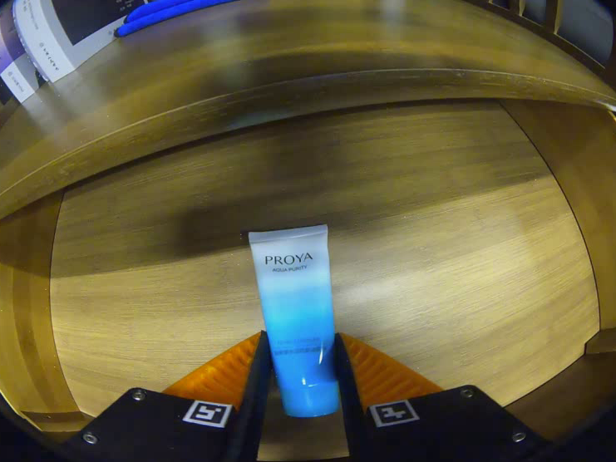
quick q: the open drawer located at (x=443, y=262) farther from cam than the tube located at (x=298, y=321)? yes
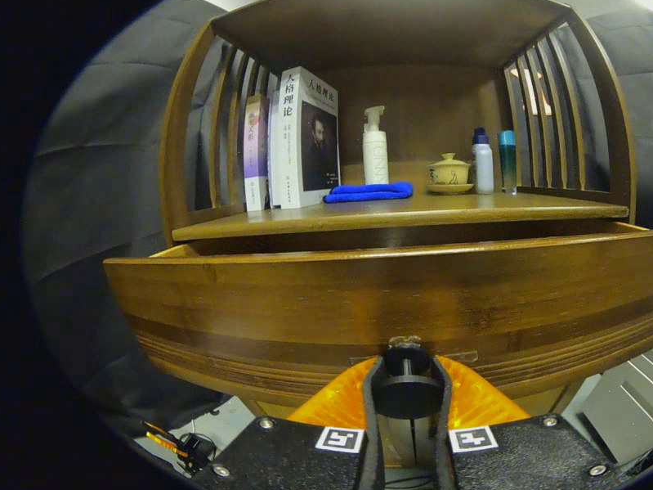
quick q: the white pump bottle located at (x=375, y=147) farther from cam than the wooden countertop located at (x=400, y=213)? yes
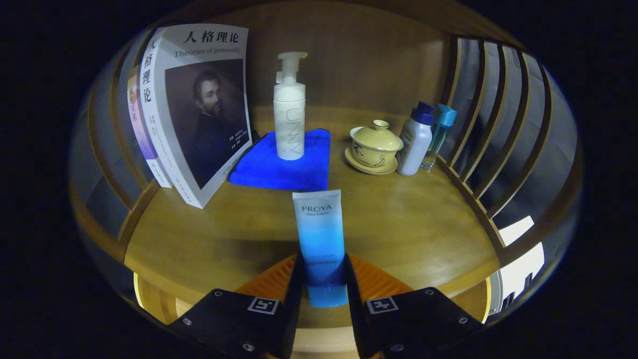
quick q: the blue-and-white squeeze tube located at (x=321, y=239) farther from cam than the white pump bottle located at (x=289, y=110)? no
